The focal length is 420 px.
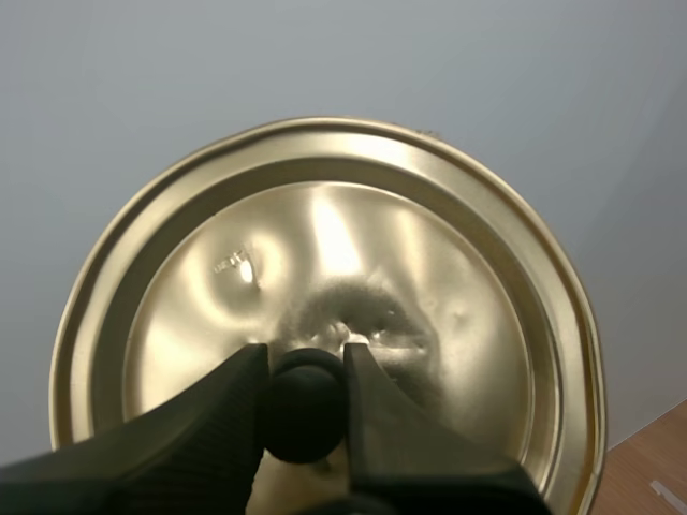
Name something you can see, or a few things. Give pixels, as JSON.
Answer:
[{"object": "matching dished lid", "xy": [429, 247]}]

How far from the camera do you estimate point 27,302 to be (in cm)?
29.7

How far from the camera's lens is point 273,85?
0.30m

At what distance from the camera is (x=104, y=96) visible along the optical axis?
273 mm

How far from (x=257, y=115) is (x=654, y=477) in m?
0.64

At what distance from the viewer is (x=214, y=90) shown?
28.8 cm

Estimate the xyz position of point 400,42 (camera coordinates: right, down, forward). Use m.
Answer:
(0.037, -0.162, 0.313)

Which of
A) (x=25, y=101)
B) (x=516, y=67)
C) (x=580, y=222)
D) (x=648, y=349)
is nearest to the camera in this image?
(x=25, y=101)

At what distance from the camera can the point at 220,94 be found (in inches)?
11.43

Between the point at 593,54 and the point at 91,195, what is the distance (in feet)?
1.39

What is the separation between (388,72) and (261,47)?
9.5 cm

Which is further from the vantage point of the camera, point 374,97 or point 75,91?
point 374,97

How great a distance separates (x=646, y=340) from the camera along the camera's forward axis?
52.3cm

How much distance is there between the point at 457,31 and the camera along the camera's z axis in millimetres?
322

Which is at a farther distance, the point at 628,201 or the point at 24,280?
the point at 628,201

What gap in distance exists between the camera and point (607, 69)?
0.37 m

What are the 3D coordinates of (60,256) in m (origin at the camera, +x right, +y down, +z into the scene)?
(-0.206, 0.000, 0.294)

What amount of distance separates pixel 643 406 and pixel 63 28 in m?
0.75
